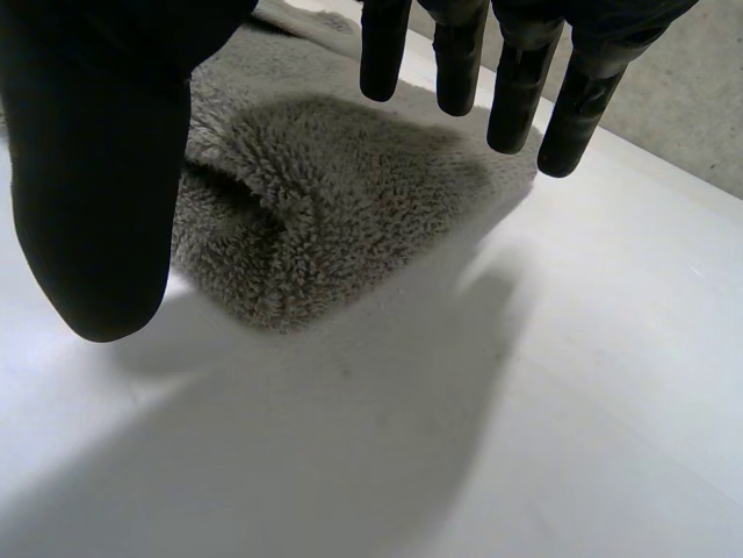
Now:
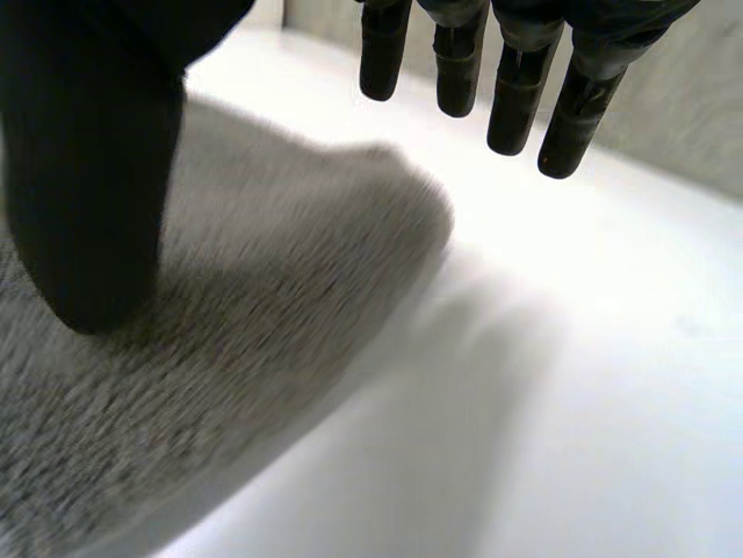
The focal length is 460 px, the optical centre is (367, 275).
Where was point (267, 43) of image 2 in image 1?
out of view
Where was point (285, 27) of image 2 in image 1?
out of view
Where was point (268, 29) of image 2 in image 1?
out of view
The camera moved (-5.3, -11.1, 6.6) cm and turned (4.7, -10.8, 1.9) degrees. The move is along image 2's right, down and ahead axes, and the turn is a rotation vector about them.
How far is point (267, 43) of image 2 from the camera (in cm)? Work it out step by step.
Same point in image 1: out of view, so can't triangulate
Estimated depth ≈ 71.7 cm
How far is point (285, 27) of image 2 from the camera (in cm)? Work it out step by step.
Same point in image 1: out of view, so can't triangulate
Estimated depth ≈ 83.2 cm
